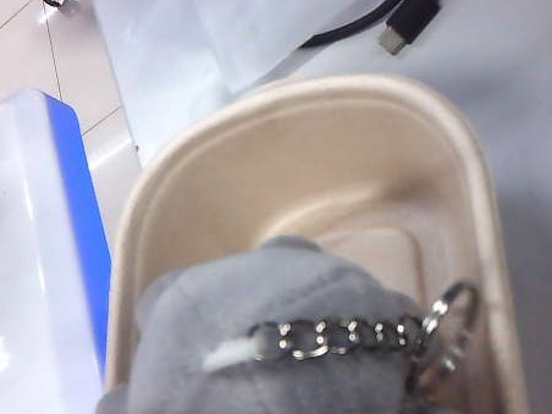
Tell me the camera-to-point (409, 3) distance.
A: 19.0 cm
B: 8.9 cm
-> A
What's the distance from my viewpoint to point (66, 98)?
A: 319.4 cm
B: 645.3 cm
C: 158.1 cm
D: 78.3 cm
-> C
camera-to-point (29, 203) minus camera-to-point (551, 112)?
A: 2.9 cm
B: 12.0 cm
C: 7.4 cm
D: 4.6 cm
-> B
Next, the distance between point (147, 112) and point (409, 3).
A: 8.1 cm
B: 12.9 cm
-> B
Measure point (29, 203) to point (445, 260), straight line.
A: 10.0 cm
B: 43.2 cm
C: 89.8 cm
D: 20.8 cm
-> D
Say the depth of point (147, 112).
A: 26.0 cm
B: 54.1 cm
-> A
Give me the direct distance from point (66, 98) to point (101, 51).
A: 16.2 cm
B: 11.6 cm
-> A
